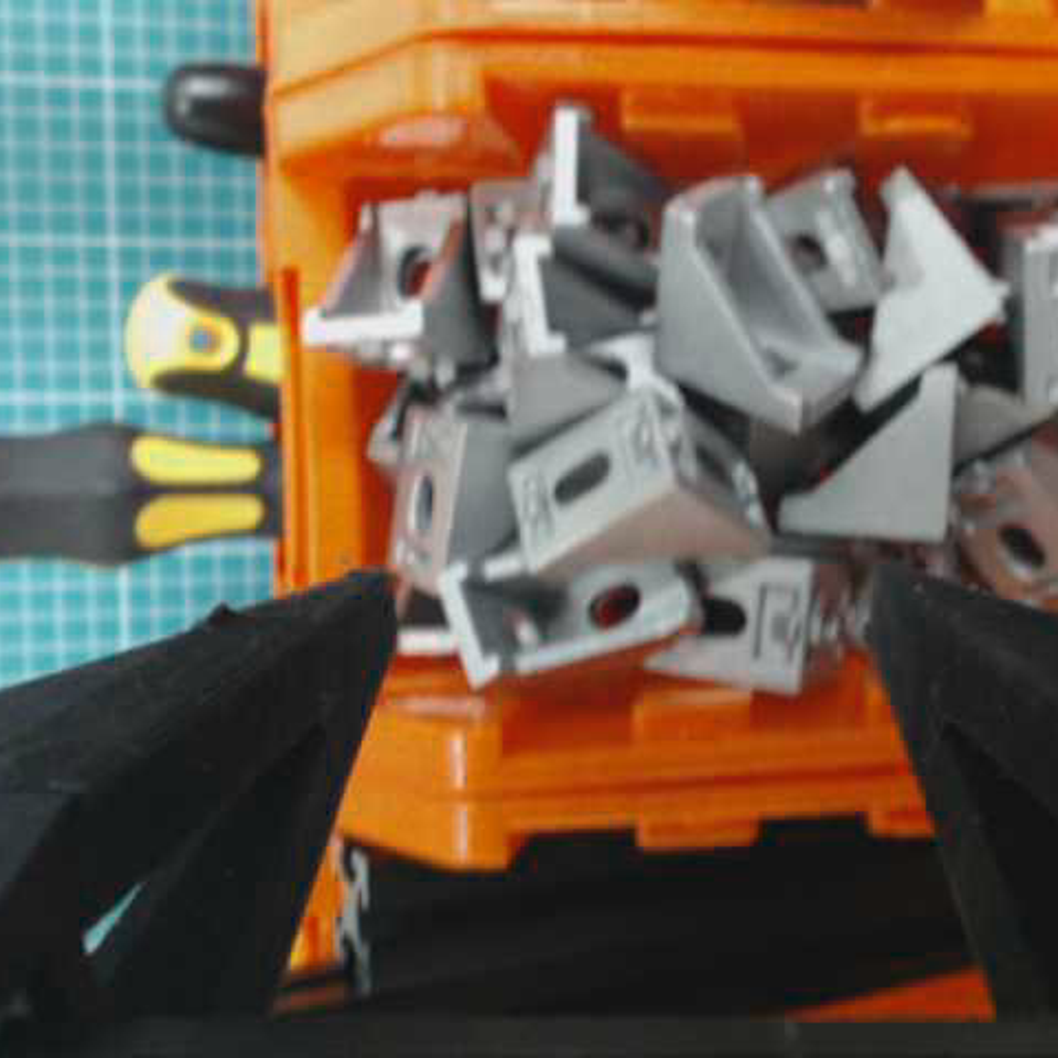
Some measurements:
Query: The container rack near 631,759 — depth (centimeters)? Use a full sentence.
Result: The z-distance from the camera to the container rack near 631,759 is 20.7 centimeters.
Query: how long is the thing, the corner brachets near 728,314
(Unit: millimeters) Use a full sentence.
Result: Physically, the corner brachets near 728,314 is about 39 millimeters in length.
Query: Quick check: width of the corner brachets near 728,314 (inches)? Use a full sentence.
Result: To fit around the corner brachets near 728,314, the fingers should spread 1.0 inches.
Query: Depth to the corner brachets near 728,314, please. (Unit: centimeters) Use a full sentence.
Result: Looking through the camera, the corner brachets near 728,314 is about 21.7 centimeters away.
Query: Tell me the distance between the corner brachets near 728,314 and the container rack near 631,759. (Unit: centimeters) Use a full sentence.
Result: Measured in 3D, the distance from the corner brachets near 728,314 to the container rack near 631,759 is 6.8 centimeters.
